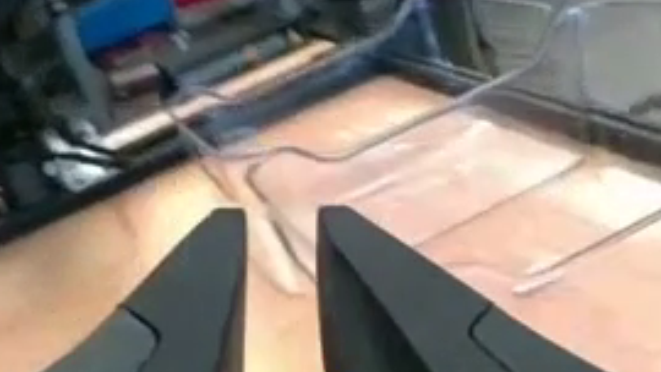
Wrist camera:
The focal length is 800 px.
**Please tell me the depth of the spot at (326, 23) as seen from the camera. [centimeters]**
Approx. 262 cm.

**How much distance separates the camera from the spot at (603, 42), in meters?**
Approx. 0.52 m.

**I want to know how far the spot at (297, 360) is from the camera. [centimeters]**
Approx. 45 cm.

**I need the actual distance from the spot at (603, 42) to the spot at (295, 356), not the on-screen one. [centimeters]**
Approx. 27 cm.

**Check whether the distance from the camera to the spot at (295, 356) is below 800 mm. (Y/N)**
Y.

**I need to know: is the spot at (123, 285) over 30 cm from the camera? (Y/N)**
Y.

